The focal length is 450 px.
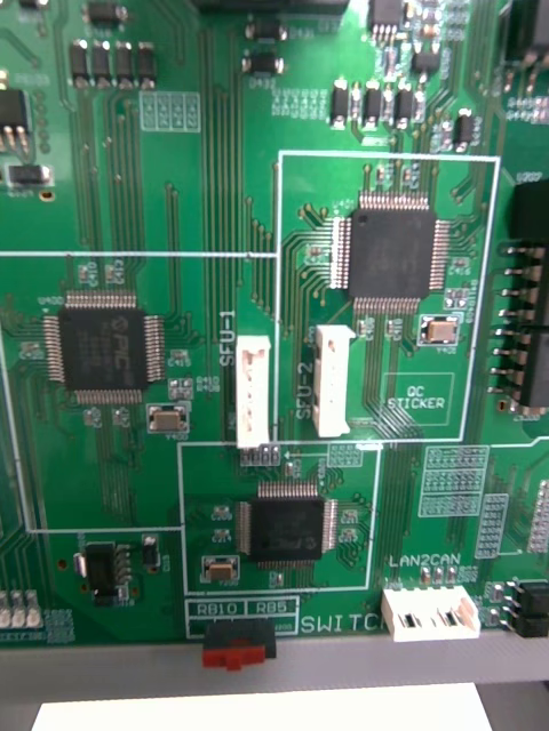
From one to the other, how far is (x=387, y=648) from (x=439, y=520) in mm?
23

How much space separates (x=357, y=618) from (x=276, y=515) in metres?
0.023

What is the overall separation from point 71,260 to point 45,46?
0.022 m

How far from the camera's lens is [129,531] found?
61mm

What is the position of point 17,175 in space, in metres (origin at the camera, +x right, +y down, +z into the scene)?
(-0.027, -0.020, 0.047)

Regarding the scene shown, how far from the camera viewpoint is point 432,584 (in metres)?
0.066

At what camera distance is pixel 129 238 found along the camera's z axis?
0.051 metres

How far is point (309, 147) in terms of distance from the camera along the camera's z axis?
0.162 feet

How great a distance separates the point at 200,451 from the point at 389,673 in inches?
1.91

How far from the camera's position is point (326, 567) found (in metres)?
0.064

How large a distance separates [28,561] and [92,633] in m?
0.015

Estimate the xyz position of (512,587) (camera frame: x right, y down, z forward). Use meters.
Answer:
(0.037, 0.033, 0.067)

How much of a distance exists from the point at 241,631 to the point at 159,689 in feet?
0.061

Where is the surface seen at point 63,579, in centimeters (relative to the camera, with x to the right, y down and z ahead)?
(-2.9, 3.0, 6.2)

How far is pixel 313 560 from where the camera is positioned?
6.3 centimetres

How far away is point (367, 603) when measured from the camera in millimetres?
66

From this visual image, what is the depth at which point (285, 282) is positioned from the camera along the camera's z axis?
5.3 cm

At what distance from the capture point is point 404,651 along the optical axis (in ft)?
0.228
